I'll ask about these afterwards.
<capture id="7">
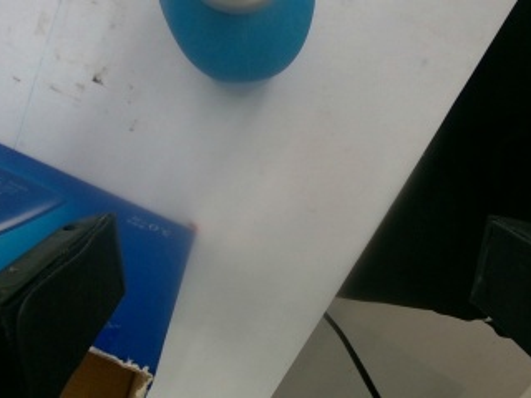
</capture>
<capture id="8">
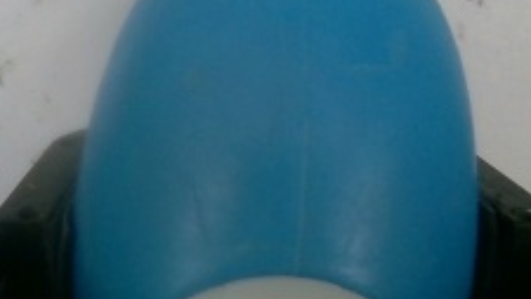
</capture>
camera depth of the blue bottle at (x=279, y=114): 0.072 m
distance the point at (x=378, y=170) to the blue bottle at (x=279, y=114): 0.016 m
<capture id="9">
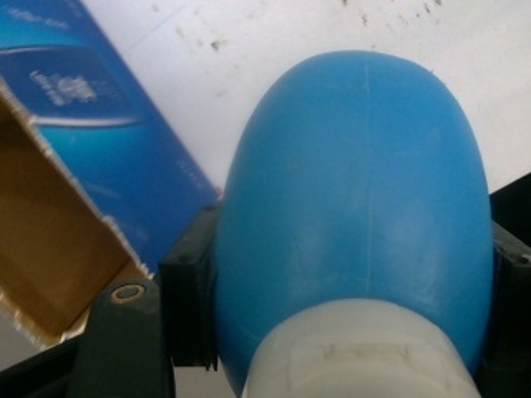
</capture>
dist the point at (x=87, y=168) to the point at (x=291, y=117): 0.172 m
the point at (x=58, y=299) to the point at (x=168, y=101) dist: 0.187 m
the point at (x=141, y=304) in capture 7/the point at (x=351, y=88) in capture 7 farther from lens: the point at (x=351, y=88) in capture 7
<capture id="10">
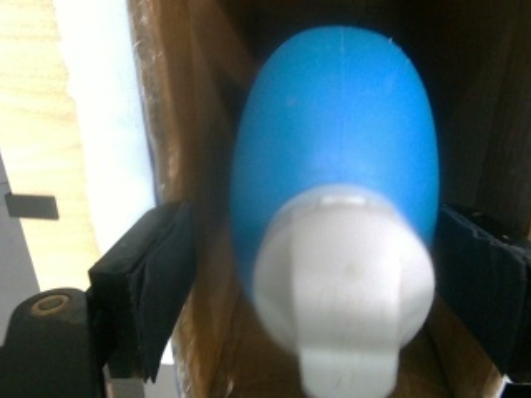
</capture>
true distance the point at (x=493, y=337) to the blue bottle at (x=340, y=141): 0.052 m
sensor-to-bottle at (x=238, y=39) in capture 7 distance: 0.173 m
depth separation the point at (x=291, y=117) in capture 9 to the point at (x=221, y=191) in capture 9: 0.290 m
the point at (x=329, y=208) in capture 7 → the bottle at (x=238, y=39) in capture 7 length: 0.174 m
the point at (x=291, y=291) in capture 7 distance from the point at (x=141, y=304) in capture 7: 0.169 m
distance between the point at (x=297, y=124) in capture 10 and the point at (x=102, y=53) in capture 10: 0.232 m
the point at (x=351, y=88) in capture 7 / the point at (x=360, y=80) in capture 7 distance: 0.010 m
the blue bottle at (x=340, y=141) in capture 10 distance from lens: 0.069 m
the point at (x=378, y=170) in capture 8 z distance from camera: 0.073 m
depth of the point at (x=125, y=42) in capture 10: 0.246 m
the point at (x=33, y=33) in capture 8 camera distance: 0.206 m
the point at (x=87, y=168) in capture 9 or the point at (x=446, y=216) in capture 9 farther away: the point at (x=87, y=168) in capture 9
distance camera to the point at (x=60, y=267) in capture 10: 0.334 m
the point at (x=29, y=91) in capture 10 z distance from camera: 0.279 m
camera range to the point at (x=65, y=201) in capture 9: 0.319 m
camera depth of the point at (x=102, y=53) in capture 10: 0.251 m
